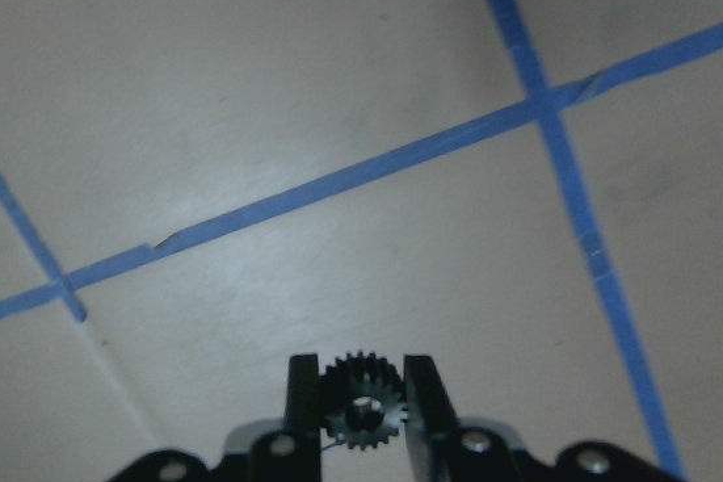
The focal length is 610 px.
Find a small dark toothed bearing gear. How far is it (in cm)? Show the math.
Pixel: (364, 410)
Edges: (358, 352), (368, 445)
Apparent span = √((368 - 358)² + (445 - 352)²) = 94 px
Actual span ≈ 2.3 cm
Depth = focal length × actual span / apparent span = 610 × 2.3 / 94 = 14.9 cm
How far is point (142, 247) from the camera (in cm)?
29.7
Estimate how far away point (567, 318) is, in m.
0.282
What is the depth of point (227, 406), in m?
0.324
